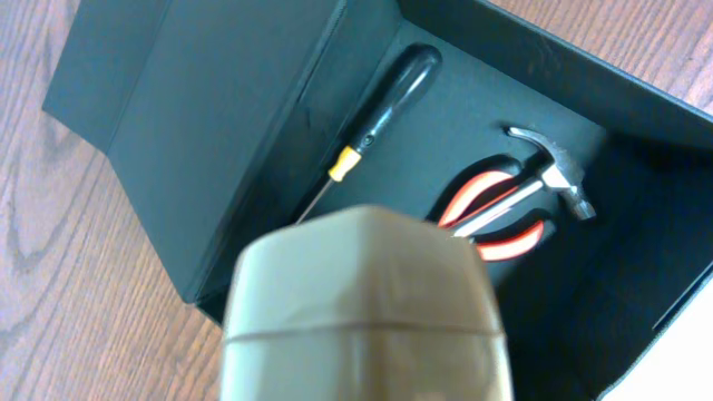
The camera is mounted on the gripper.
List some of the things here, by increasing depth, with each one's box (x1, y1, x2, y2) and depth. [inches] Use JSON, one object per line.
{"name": "black box", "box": [43, 0, 713, 399], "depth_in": 7.8}
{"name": "claw hammer", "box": [450, 127, 596, 237], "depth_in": 7.9}
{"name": "red black pliers", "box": [438, 169, 545, 262], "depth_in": 8.6}
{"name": "black screwdriver", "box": [295, 43, 442, 224], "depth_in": 8.9}

